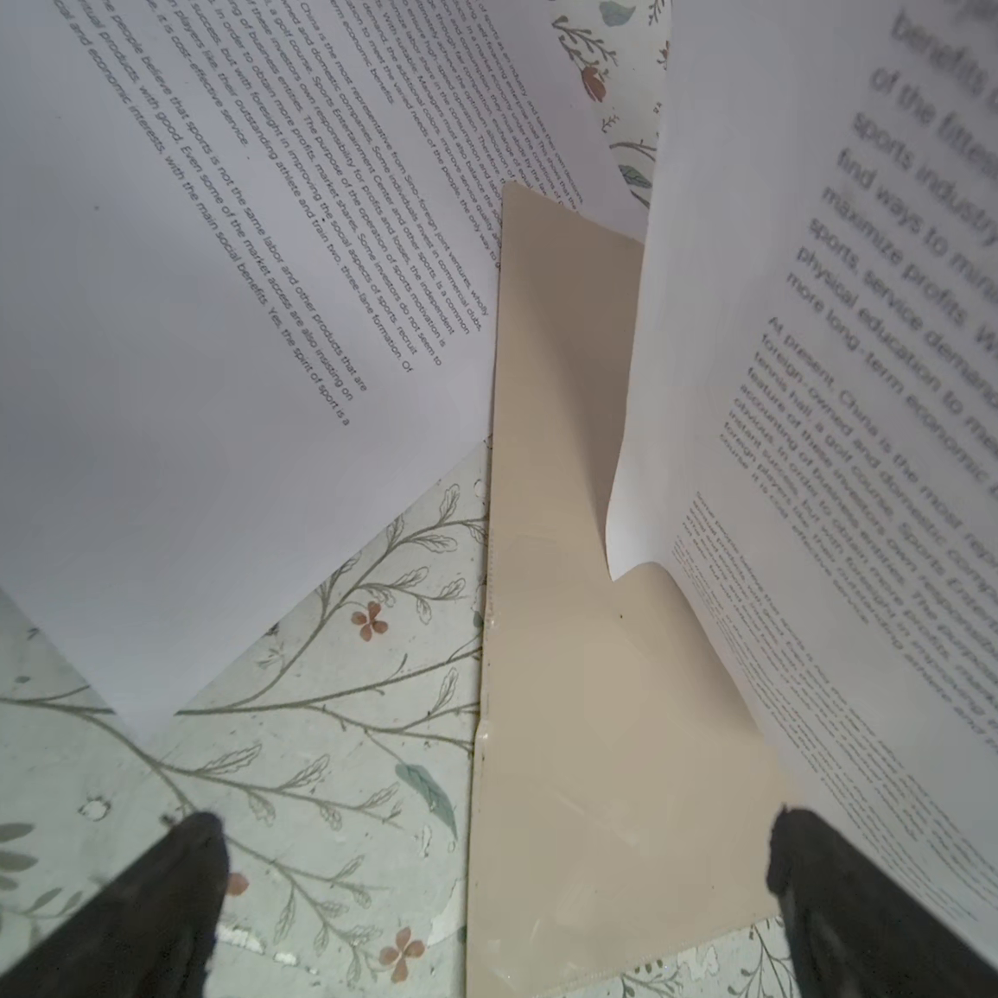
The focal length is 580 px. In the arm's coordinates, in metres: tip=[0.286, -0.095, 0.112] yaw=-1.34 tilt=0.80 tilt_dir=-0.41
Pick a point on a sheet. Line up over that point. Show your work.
Sheet: at (116, 252)
Where the gripper would land: (321, 730)
Gap right in the picture: about -0.065 m
Gap up in the picture: about 0.132 m
Picture right, in the arm's axes = (cos(yaw), sin(yaw)) = (cos(-1.34), sin(-1.34)) = (0.229, -0.973)
Picture up, in the arm's axes = (-sin(yaw), cos(yaw)) = (0.973, 0.229)
Move = gap right * picture right + gap up * picture up = -0.065 * (0.229, -0.973) + 0.132 * (0.973, 0.229) = (0.114, 0.093) m
New position = tip + move = (0.286, -0.095) + (0.114, 0.093) = (0.400, -0.002) m
Distance to move = sqrt(0.114^2 + 0.093^2) = 0.147 m
Lined up before moving (within 0.02 m)? 0.147 >= 0.02, so no
